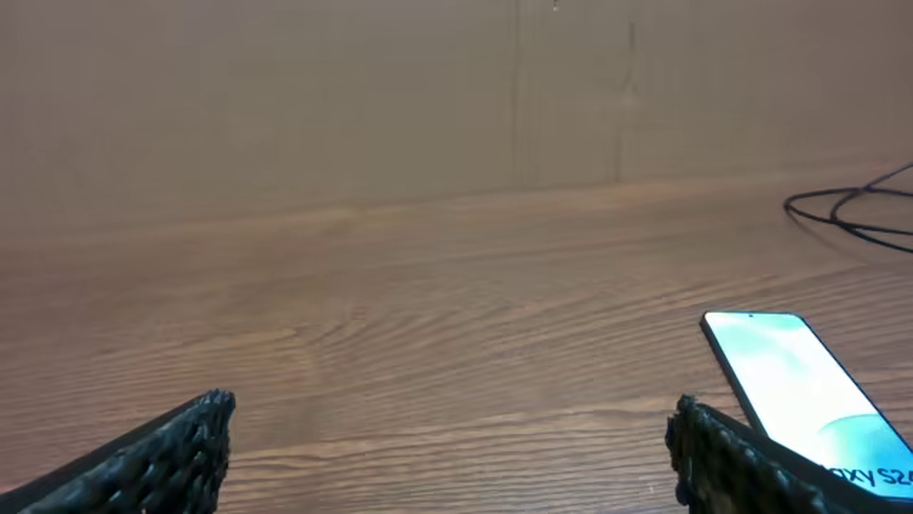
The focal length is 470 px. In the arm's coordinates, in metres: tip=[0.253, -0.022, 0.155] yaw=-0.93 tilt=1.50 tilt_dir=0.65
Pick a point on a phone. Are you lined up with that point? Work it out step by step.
Phone: at (809, 409)
Where the gripper would land if lowered vertically: below the picture
Gap right in the picture ≈ 0.215 m
Gap up in the picture ≈ 0.138 m
Picture right, in the arm's axes = (cos(yaw), sin(yaw)) = (cos(-0.93), sin(-0.93)) = (0.598, -0.802)
Picture up, in the arm's axes = (-sin(yaw), cos(yaw)) = (0.802, 0.598)
Move = gap right × picture right + gap up × picture up = 0.215 × (0.598, -0.802) + 0.138 × (0.802, 0.598) = (0.239, -0.090) m
New position = tip + move = (0.253, -0.022) + (0.239, -0.090) = (0.492, -0.112) m
Length of the move = √(0.239² + (-0.090)²) = 0.255 m
Lined up (within 0.02 m)? 0.255 ≥ 0.02, so no
